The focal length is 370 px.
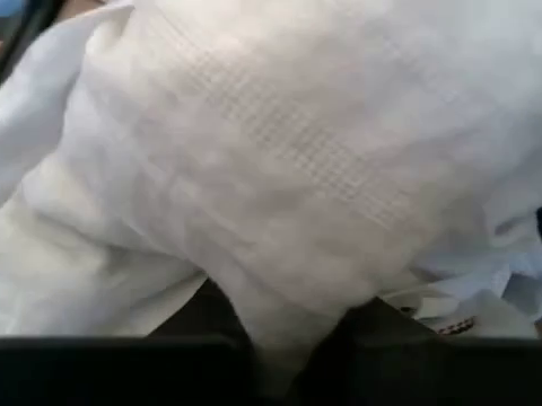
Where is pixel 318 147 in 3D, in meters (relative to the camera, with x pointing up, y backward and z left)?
(0.011, -0.074, -0.009)

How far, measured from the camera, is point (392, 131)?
77 millimetres

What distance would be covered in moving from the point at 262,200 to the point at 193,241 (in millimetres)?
18

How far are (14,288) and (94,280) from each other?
0.02 meters

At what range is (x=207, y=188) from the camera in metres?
0.07

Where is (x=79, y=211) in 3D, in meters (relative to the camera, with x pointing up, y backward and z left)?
(-0.002, -0.081, 0.044)

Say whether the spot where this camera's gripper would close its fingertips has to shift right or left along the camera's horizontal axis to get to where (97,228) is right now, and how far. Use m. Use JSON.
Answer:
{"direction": "left", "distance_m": 0.041}

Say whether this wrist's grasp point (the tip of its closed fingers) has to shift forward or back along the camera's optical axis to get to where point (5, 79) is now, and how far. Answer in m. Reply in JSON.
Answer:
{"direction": "forward", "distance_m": 0.126}

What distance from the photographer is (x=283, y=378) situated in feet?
0.26

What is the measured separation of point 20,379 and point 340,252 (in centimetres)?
5.8

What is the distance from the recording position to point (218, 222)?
0.08 metres

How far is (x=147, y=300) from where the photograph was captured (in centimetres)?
9.0

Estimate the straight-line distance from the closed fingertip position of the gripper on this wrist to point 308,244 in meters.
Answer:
0.04

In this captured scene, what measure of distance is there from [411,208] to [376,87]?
26mm

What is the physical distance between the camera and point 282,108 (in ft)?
0.24

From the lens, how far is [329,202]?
0.07 metres

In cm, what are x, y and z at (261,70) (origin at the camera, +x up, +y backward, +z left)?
(2.6, -7.1, 0.2)

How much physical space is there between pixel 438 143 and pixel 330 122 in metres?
0.02

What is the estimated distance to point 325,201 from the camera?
0.247 feet

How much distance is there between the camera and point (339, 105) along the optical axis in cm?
7.4

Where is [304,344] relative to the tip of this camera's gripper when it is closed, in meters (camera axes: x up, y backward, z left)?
(-0.010, 0.033, -0.006)
